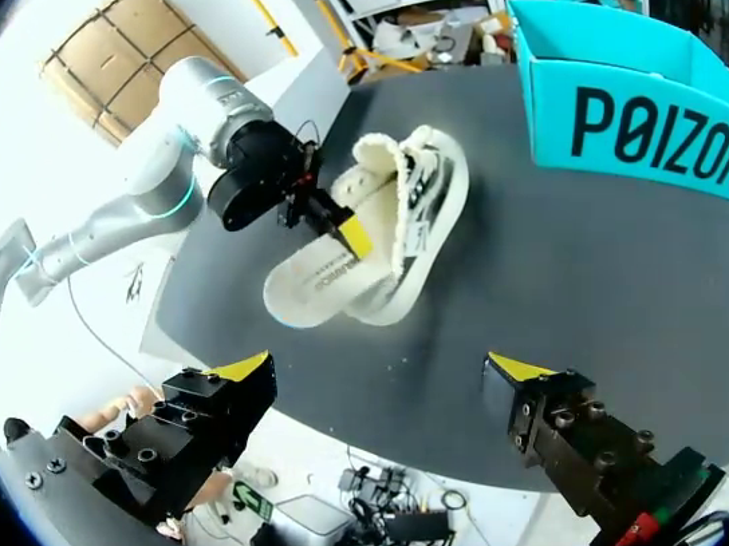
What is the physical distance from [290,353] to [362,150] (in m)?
0.261

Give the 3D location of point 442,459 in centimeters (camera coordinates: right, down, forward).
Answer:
(7.3, 18.3, 22.5)

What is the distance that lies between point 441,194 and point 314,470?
44.46 inches

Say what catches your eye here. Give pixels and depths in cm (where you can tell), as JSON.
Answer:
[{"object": "shoe", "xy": [420, 197], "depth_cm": 26.6}, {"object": "shoebox", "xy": [649, 138]}]

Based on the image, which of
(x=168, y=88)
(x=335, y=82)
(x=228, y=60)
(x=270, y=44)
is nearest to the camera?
(x=168, y=88)

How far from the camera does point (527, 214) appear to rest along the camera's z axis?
28.3cm

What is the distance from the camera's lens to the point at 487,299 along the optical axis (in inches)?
10.68

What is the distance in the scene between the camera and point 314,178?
264 mm

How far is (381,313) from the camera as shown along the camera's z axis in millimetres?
277

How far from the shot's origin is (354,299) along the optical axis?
0.270 meters

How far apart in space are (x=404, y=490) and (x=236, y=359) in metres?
0.732

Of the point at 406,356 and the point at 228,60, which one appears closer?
the point at 406,356

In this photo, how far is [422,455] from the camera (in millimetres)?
235

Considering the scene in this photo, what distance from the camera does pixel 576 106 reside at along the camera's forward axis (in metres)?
0.192

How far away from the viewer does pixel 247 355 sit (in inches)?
15.18

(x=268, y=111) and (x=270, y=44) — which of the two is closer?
(x=268, y=111)

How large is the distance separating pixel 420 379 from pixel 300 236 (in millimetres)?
278

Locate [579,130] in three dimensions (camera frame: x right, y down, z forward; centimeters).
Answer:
(23.5, -15.6, 21.6)
